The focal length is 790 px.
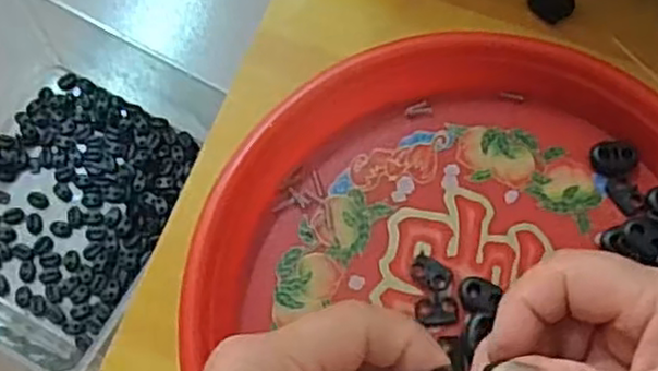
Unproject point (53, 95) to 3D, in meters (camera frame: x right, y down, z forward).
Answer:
(-0.314, -0.104, 0.924)

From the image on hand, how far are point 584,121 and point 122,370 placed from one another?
0.756 ft

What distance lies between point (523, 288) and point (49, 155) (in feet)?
2.48

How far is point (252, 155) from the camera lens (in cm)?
33.6

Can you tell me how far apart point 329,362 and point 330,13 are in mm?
199

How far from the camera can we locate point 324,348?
0.24 m

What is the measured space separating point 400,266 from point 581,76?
11.9cm

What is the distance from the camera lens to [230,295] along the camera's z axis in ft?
1.09

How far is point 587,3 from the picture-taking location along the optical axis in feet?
1.24

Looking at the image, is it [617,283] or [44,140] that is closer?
[617,283]

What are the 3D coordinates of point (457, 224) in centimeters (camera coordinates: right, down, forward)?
(5.7, 1.7, 34.6)

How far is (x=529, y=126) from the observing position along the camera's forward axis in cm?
36.0

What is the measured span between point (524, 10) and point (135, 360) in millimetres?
240

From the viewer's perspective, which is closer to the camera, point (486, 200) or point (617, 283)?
point (617, 283)

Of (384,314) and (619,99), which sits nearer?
(384,314)

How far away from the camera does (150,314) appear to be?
1.111 feet

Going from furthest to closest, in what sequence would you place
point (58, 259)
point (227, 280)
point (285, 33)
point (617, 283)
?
1. point (58, 259)
2. point (285, 33)
3. point (227, 280)
4. point (617, 283)

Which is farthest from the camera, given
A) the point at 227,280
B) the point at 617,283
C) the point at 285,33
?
the point at 285,33

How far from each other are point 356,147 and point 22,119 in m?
0.67

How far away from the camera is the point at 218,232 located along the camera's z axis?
1.071ft

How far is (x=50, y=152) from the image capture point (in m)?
0.91

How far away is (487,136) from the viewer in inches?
14.11

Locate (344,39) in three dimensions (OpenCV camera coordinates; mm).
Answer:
(8, -70, 377)
